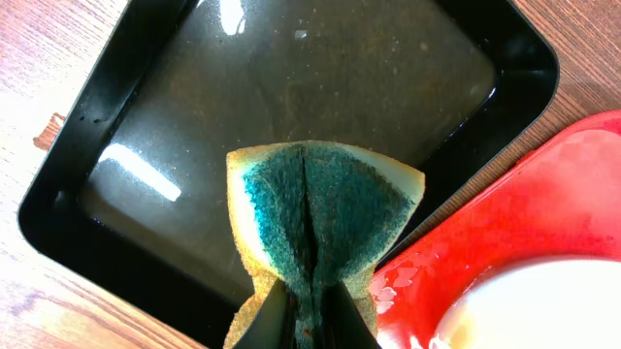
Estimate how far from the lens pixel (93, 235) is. 0.221 m
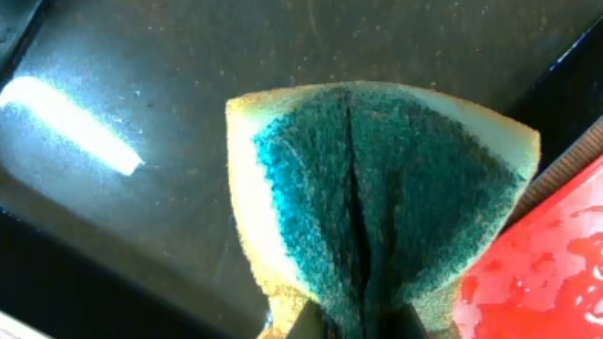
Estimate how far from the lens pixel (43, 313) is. 0.226 m
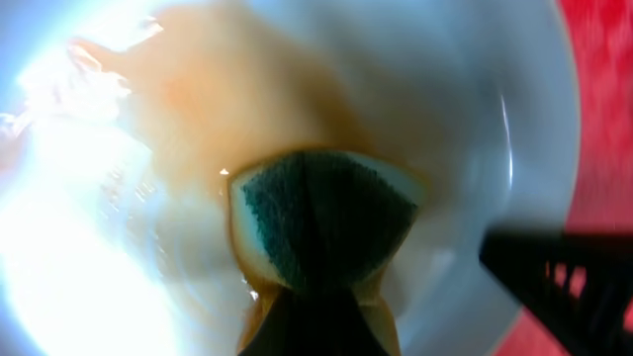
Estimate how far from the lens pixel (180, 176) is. 0.082 m
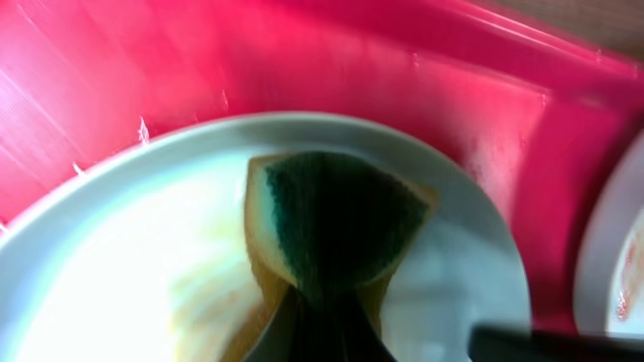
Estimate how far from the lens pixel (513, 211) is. 0.145 m
